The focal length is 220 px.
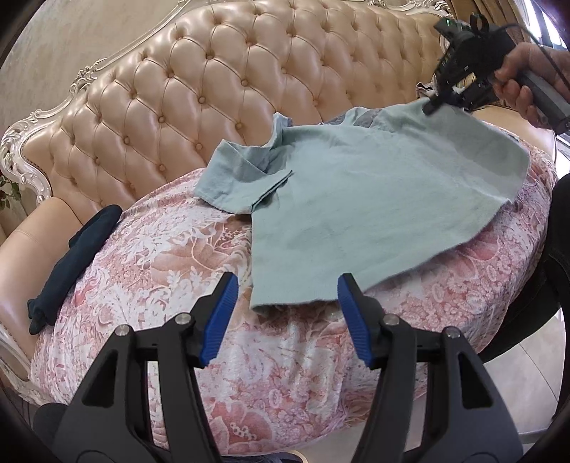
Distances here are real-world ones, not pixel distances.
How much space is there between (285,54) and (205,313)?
724 mm

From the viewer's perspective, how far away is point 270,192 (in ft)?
0.890

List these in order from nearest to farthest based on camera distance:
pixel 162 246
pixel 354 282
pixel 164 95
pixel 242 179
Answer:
pixel 354 282, pixel 162 246, pixel 242 179, pixel 164 95

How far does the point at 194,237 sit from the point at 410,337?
9.86 inches

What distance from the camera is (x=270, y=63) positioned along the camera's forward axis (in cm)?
53.3

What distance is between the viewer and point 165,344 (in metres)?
0.061

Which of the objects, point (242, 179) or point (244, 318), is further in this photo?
point (242, 179)

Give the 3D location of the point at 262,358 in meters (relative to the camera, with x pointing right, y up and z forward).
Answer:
(-0.017, -0.093, 0.133)

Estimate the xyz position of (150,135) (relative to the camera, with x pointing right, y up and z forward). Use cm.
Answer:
(-40.5, 26.7, 51.7)

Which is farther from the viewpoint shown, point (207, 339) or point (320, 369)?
point (320, 369)

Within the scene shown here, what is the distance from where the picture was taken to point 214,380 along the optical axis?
0.391 ft

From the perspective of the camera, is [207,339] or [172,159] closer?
[207,339]

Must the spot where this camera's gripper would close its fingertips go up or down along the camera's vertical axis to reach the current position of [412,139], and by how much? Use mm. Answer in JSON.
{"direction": "up", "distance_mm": 159}

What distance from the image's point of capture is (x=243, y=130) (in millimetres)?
601

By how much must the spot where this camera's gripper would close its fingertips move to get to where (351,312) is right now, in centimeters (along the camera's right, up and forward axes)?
(2.9, -0.4, -4.0)

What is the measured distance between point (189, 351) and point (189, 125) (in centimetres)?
64.1

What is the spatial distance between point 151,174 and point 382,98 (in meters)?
0.834

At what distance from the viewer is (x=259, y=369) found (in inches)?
4.97

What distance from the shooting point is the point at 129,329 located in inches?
2.55

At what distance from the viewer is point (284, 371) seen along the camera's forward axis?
0.123 m

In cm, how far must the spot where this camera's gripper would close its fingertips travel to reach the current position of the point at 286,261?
4.8

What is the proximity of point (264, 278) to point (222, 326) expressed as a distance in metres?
0.082

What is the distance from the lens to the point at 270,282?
0.538 feet

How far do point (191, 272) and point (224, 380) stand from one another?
118 mm

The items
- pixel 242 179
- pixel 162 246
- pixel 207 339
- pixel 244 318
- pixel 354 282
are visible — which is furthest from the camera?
pixel 242 179

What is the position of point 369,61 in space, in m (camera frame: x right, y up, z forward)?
(0.299, 0.596, 0.585)

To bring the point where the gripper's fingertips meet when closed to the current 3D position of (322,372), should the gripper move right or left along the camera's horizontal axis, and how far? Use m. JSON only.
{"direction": "right", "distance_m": 0.023}
